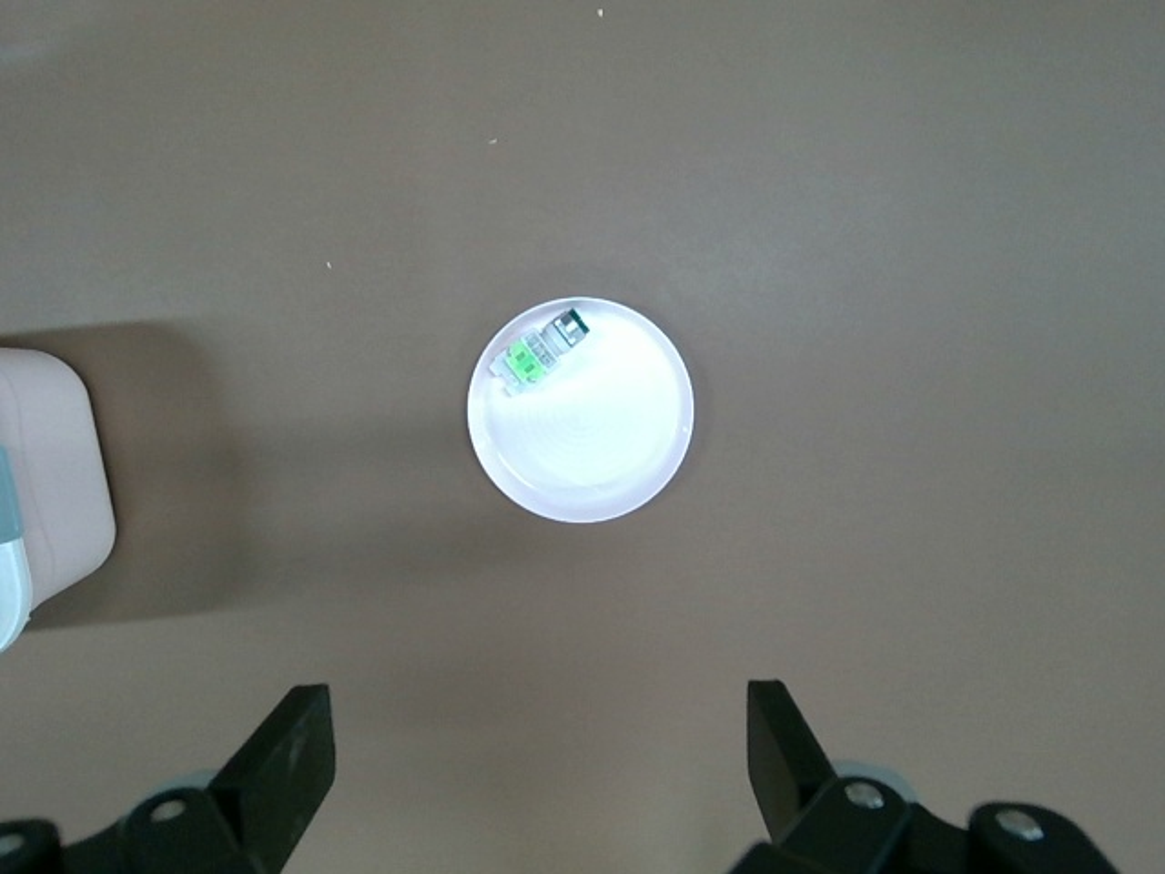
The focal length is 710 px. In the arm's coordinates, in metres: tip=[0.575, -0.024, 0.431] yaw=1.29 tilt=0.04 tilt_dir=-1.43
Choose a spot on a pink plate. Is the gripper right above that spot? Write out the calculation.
Pink plate: at (601, 454)
Spot straight below the gripper: (588, 442)
Error right in the image ≈ 0.011 m
Error up in the image ≈ -0.010 m
Image right, in the arm's axes = (cos(yaw), sin(yaw)) = (cos(1.29), sin(1.29)) = (0.277, 0.961)
Image up, in the arm's axes = (-sin(yaw), cos(yaw)) = (-0.961, 0.277)
Move = error right × image right + error up × image up = 0.011 × (0.277, 0.961) + (-0.010) × (-0.961, 0.277) = (0.013, 0.008) m
New position = tip + move = (0.575, -0.024) + (0.013, 0.008) = (0.588, -0.016) m
Length of the move = √(0.013² + 0.008²) = 0.015 m
Lined up (within 0.02 m)? 0.015 < 0.02, so yes
